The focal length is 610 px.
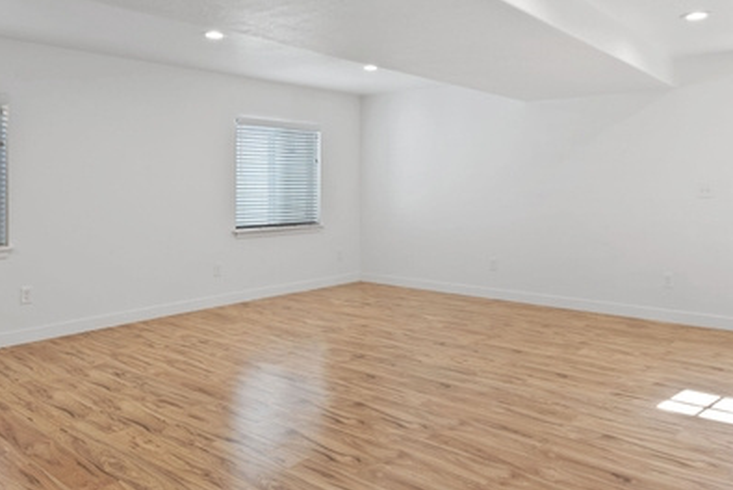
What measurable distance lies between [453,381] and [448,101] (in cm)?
391

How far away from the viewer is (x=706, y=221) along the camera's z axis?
5196mm

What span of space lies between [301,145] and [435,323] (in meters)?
2.87

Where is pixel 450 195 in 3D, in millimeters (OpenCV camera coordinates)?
(979, -591, 7019)

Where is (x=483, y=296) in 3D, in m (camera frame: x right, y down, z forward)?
(1.30, 0.53, 6.80)

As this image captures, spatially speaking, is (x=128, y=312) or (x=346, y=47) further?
(x=128, y=312)

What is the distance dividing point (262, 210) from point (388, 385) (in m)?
3.45

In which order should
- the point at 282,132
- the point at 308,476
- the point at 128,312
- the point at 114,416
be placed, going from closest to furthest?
1. the point at 308,476
2. the point at 114,416
3. the point at 128,312
4. the point at 282,132

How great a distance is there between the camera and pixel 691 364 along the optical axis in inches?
166

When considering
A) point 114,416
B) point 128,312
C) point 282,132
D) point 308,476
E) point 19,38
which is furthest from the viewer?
point 282,132

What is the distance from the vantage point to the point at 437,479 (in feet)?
8.82

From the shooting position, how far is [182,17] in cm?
322

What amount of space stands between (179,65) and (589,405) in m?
4.62

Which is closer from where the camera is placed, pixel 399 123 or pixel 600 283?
pixel 600 283

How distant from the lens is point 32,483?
2719mm

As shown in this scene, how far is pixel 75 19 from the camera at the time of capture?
4.17 metres

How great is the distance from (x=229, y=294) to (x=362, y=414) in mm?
3434

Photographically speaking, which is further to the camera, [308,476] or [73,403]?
[73,403]

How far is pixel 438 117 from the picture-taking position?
7.03 m

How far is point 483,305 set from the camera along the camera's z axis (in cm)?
638

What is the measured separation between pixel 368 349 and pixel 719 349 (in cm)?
262

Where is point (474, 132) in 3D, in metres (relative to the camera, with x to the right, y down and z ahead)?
(1.22, -1.28, 6.76)

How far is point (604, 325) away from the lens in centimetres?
540
